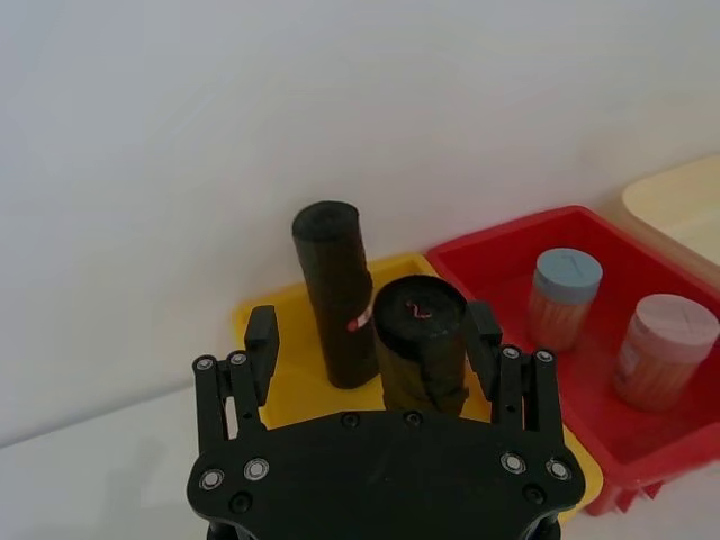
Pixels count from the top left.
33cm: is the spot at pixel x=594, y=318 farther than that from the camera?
yes
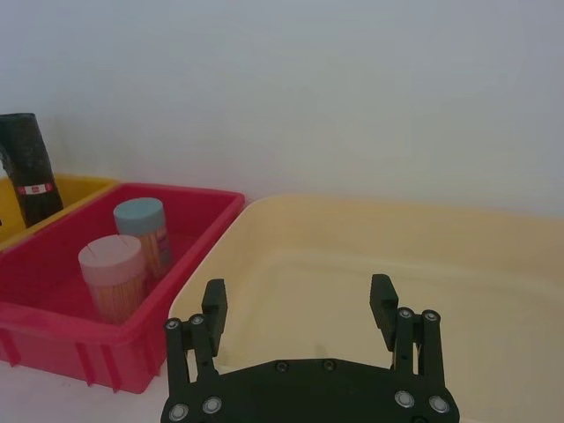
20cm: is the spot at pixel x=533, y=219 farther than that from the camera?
yes
